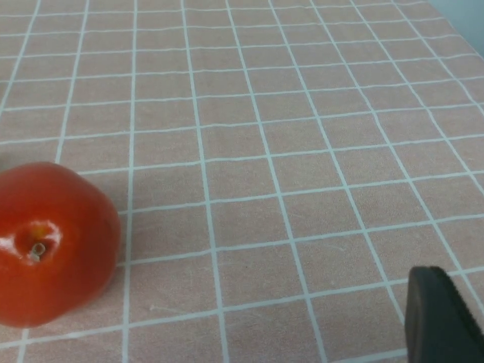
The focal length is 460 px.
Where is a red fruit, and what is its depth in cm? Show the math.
Position in the image: (40, 220)
Endpoints: (40, 162), (40, 324)
Span in pixels = 324 - 162 = 162 px
True span ~ 7.1 cm
Depth = focal length * true span / span in pixels = 460 * 7.1 / 162 = 20.2 cm
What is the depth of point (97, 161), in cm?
30.5
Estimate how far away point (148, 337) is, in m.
0.222
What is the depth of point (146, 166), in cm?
30.4
